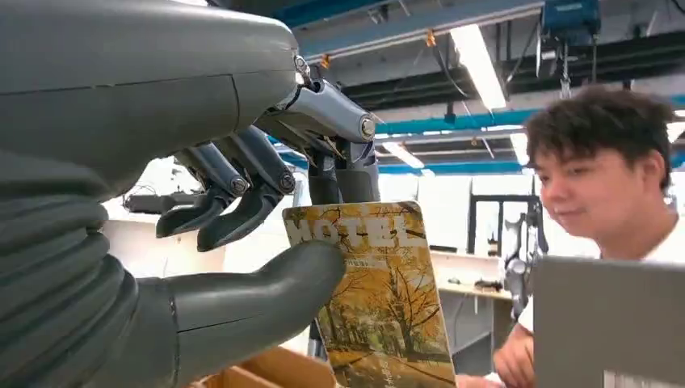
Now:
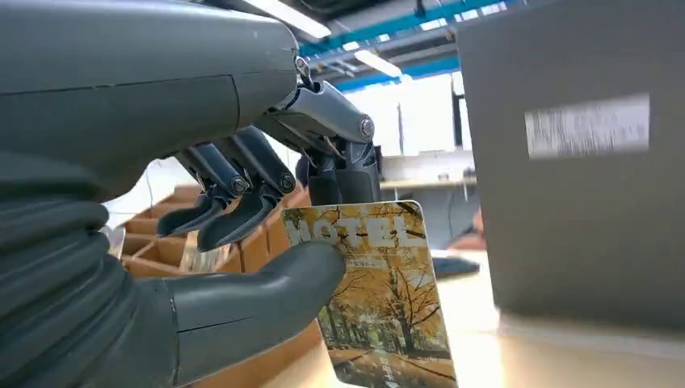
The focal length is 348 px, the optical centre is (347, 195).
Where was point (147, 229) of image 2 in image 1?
hidden
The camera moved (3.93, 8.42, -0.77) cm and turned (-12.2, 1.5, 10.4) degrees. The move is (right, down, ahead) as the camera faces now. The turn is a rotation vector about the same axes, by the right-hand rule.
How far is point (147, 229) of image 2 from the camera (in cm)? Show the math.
In image 1: hidden, so can't triangulate
Depth by eye ≈ 33.2 cm
